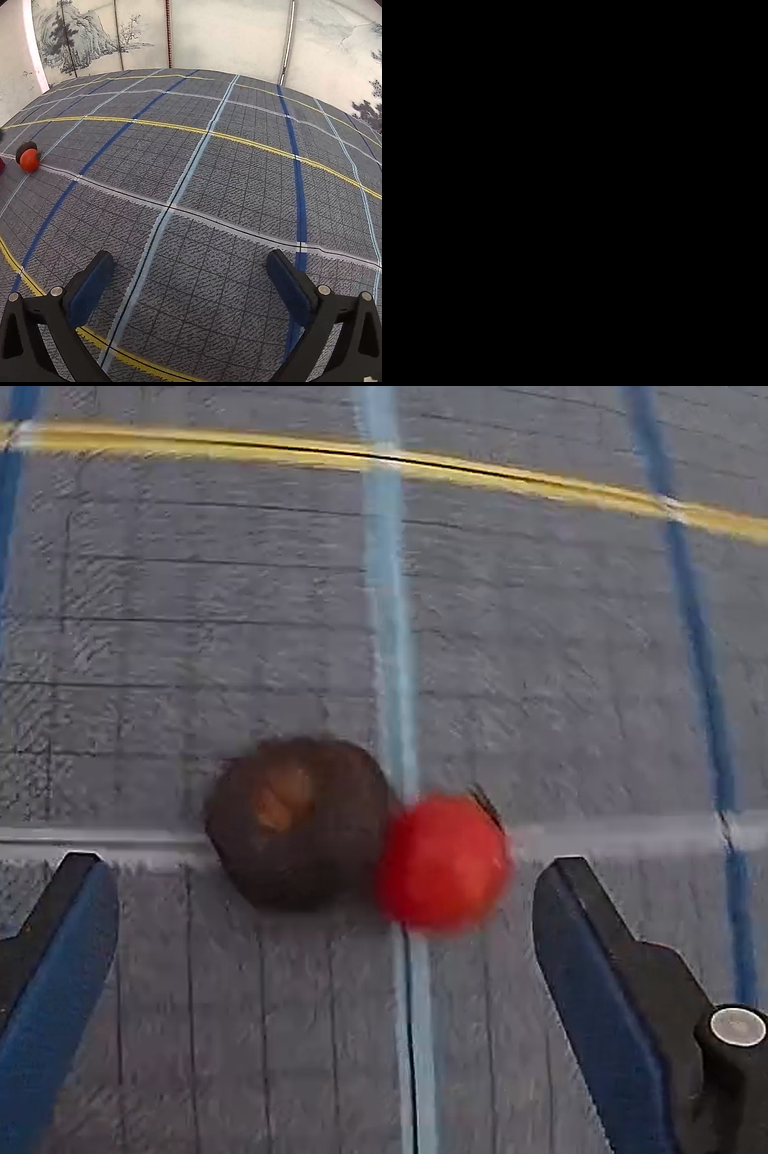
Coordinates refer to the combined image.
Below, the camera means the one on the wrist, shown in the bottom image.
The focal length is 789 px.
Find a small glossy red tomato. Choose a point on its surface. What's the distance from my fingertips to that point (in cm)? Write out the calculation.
Where the fingertips would meet: pixel (319, 866), depth: about 13.1 cm
Small glossy red tomato: pixel (441, 860), depth: about 15.9 cm
Forward = object depth - fingertip depth = 15.9 - 13.1 = 2.8 cm
Right of the fingertips: about 2.5 cm
Down from the fingertips: about 0.7 cm
Straight-line distance = sqrt(forward^2 + right^2 + down^2) = sqrt(2.8^2 + 2.5^2 + 0.7^2) = 3.8 cm
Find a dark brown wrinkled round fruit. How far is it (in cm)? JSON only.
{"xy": [298, 839], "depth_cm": 15.3}
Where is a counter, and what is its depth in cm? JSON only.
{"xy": [190, 588], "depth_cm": 19.6}
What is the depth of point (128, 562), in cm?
19.4
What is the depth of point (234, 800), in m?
0.161
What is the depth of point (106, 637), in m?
0.186
